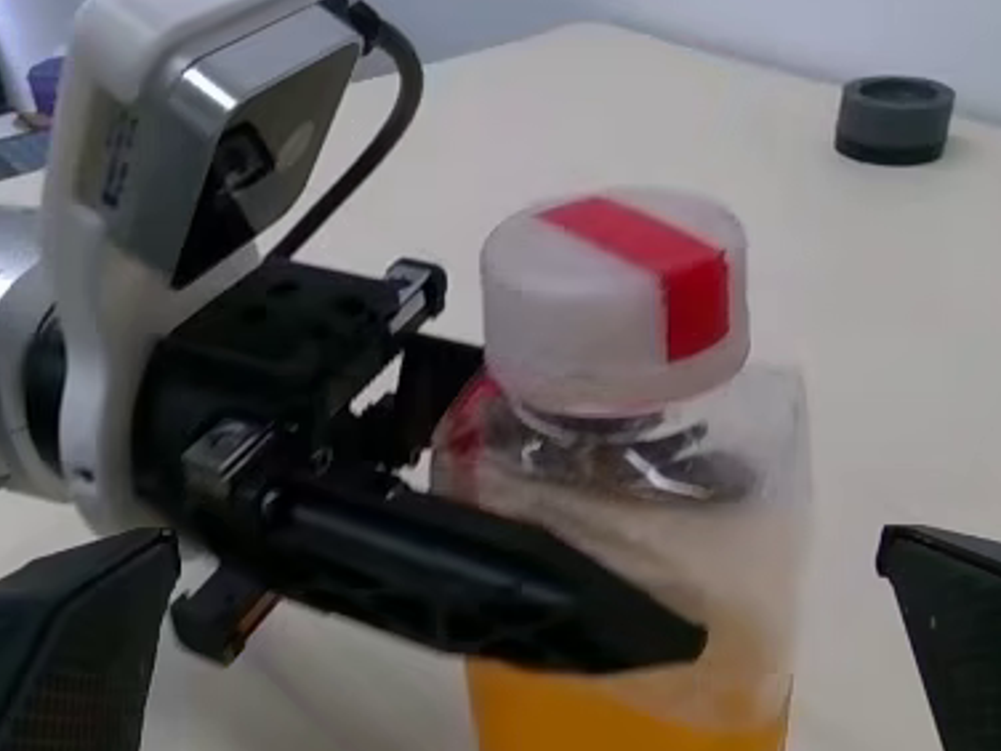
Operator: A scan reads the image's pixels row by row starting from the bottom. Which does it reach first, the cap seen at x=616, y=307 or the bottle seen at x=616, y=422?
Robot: The bottle.
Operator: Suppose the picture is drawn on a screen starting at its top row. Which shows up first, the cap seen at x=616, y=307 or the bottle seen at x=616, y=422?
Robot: The cap.
